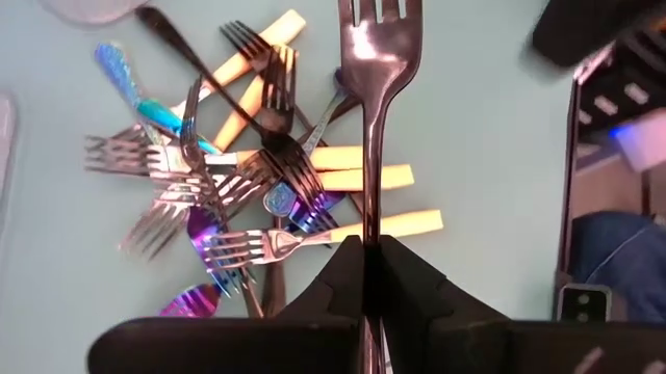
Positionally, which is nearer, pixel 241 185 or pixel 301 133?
pixel 241 185

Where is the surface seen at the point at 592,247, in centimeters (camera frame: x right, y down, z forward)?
(32.2, 7.2, 41.8)

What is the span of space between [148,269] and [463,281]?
0.876ft

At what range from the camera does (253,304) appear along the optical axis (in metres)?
0.244

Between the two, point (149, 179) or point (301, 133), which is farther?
point (301, 133)

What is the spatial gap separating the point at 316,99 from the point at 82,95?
0.176m

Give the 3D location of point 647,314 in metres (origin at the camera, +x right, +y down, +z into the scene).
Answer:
(0.371, 0.148, 0.398)

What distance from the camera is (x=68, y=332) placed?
204 mm

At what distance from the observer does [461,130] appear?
0.360 m

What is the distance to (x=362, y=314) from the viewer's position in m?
0.063

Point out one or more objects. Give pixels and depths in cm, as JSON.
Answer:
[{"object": "dark fork", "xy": [372, 124], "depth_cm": 10.3}]

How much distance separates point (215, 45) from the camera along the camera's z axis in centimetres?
28.0

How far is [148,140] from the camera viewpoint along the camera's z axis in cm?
24.2

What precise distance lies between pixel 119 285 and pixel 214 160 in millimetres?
104

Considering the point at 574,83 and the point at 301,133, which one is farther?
the point at 574,83

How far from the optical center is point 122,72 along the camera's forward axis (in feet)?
0.812

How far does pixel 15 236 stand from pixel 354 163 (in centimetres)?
23.0

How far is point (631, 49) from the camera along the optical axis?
0.522 meters
